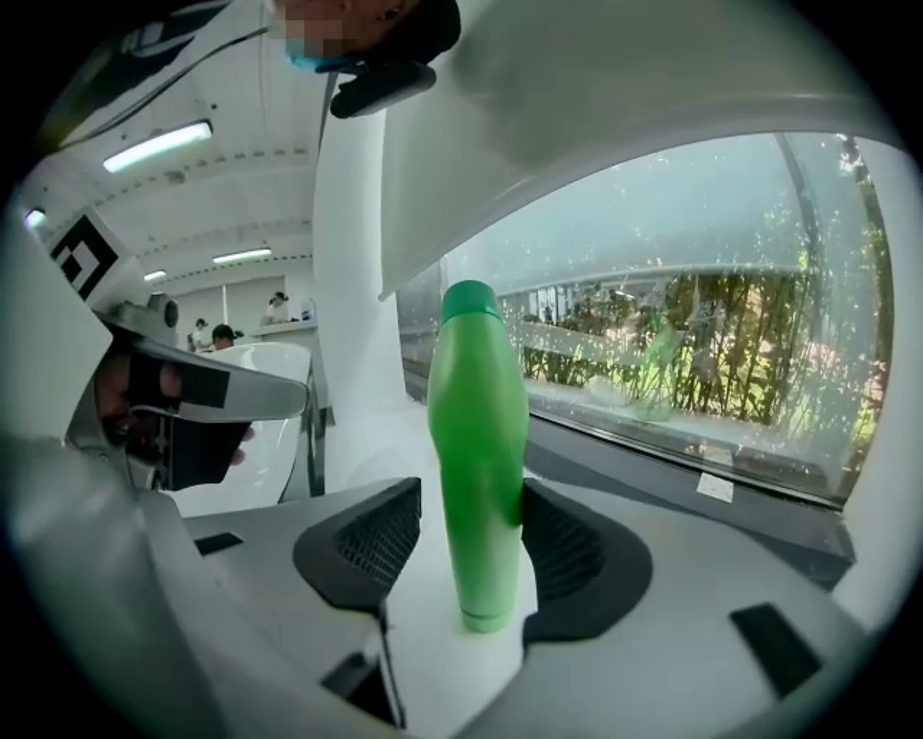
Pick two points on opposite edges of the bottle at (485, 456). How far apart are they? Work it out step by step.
Real size ≈ 3.8 cm
Edge pixels: (439, 456), (522, 456)
Size in pixels = 522 - 439 = 83 px
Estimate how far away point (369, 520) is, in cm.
6.8
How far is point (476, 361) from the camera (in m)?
0.093
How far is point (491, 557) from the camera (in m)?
0.093
